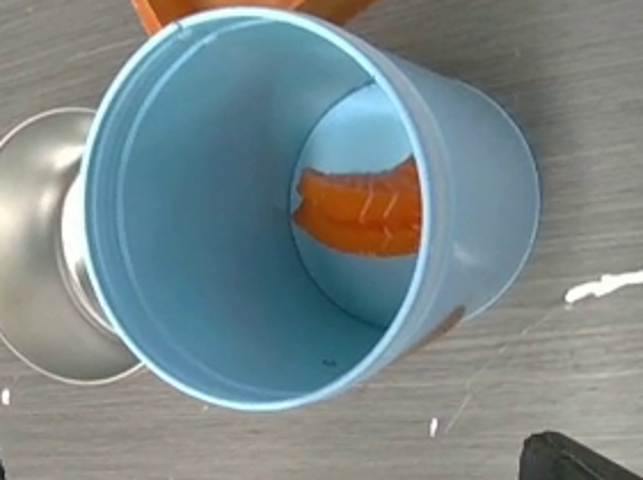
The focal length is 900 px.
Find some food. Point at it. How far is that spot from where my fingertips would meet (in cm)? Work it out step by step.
Where the fingertips would meet: pixel (255, 444), depth ≈ 14.9 cm
Food: pixel (355, 213), depth ≈ 35.7 cm
Ahead = object depth - fingertip depth = 35.7 - 14.9 = 20.8 cm
Right of the fingertips ≈ 3.7 cm
Down from the fingertips ≈ -6.7 cm
Straight-line distance = √(ahead² + right² + down²) = √(20.8² + 3.7² + (-6.7)²) = 22.2 cm
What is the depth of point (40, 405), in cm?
47.5
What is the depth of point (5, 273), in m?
0.406
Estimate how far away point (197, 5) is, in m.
0.397
